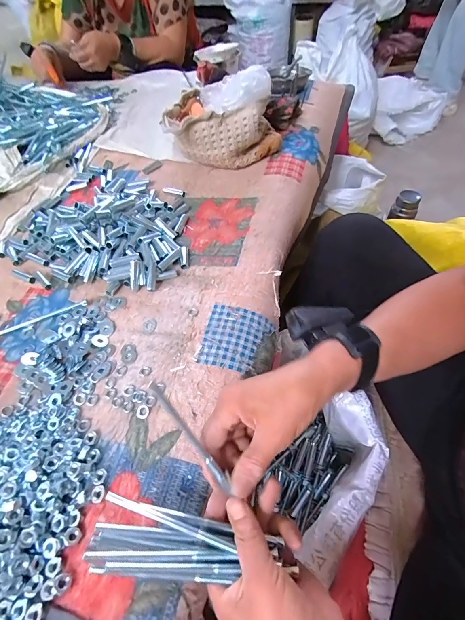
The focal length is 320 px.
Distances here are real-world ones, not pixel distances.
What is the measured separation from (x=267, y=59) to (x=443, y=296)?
85.22 inches

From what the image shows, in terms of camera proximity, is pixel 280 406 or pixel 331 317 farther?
pixel 331 317

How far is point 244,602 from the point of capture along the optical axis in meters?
0.224

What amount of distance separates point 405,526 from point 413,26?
280.0cm

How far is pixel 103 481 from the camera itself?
30.4cm

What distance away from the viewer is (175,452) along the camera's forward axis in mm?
313

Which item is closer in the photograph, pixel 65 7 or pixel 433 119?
pixel 65 7

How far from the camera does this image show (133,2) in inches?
39.37

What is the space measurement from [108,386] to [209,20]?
234.4 centimetres

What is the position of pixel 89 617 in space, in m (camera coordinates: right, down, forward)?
(-0.110, 0.237, 0.245)

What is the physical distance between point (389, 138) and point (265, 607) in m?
1.899

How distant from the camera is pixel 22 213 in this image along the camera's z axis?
1.951ft

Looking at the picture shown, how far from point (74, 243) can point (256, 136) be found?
0.370 m

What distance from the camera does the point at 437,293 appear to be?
32.3 centimetres

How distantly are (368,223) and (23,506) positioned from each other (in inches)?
21.98

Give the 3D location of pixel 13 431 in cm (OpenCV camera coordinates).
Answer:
(-23.3, 12.9, 33.8)

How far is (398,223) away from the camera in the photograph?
68.8 cm

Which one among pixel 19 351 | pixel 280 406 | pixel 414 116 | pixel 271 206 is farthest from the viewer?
pixel 414 116

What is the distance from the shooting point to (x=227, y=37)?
1.920 metres

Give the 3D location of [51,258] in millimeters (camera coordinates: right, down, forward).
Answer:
(-288, -83, 508)

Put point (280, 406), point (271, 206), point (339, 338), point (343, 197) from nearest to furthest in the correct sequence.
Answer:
1. point (280, 406)
2. point (339, 338)
3. point (271, 206)
4. point (343, 197)

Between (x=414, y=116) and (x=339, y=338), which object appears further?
(x=414, y=116)

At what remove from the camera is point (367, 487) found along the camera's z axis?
334mm
